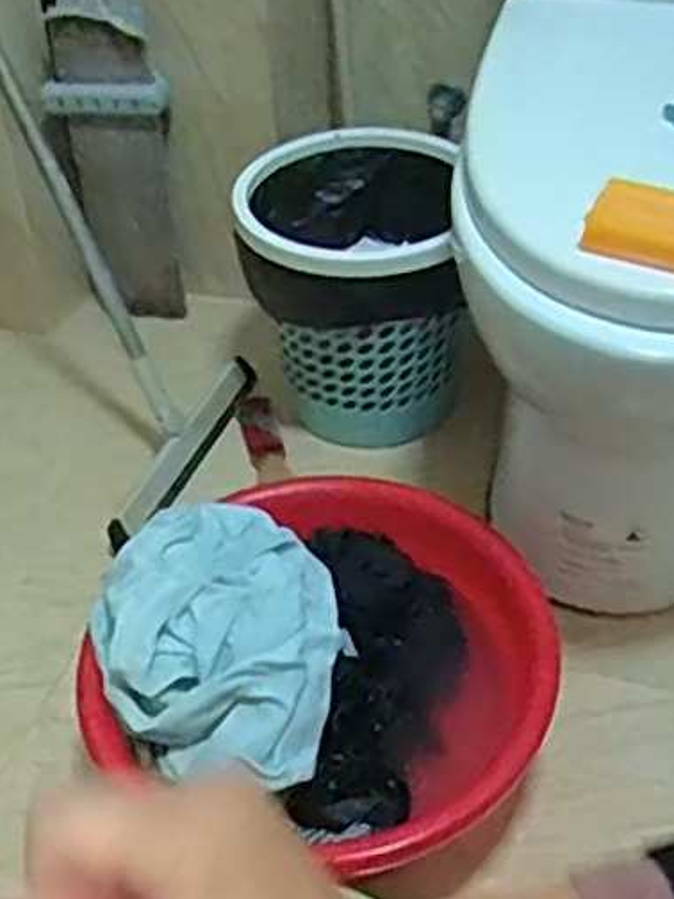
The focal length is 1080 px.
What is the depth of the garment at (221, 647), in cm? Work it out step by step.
Opposite edges: (219, 503), (219, 775)
Actual size ≈ 20.9 cm
Size in pixels = 775 − 503 = 272 px
Distance from the camera = focal length × actual size / size in pixels = 1080 × 20.9 / 272 = 83.0 cm
